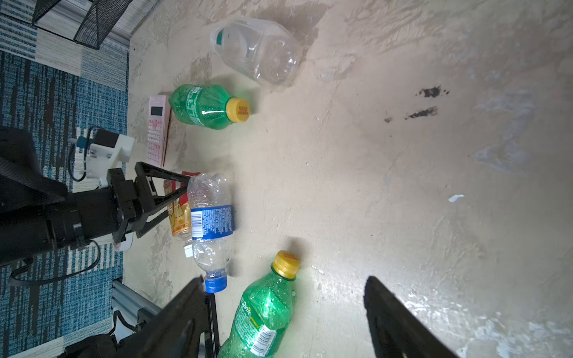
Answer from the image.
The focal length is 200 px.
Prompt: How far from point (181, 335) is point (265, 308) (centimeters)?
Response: 16.0 cm.

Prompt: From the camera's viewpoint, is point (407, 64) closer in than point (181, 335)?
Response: No.

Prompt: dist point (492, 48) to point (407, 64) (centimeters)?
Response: 5.7 cm.

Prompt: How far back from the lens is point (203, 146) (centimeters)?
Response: 37.4 cm.

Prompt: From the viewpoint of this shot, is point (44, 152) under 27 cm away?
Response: No.

